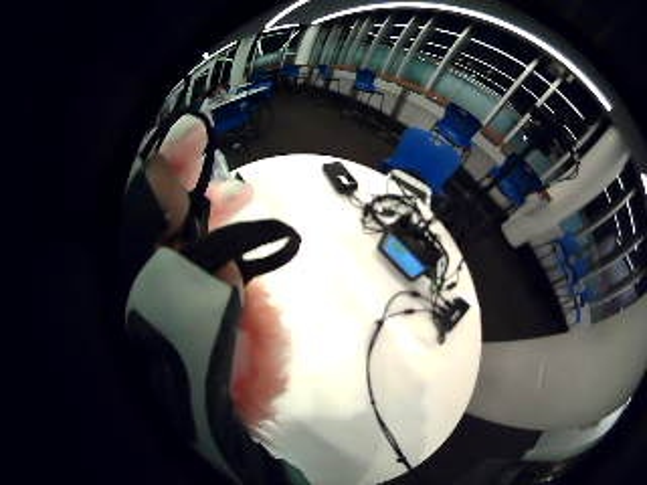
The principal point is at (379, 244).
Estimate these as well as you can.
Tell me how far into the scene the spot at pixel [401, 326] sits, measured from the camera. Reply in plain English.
34.8 cm.
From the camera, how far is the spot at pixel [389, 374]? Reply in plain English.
28.3 cm from the camera.
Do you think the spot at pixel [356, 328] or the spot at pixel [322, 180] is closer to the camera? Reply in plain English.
The spot at pixel [356, 328].
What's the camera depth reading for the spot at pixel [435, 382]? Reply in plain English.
Approximately 28.7 cm.
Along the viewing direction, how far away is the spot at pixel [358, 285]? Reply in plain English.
The spot at pixel [358, 285] sits about 36.2 cm away.
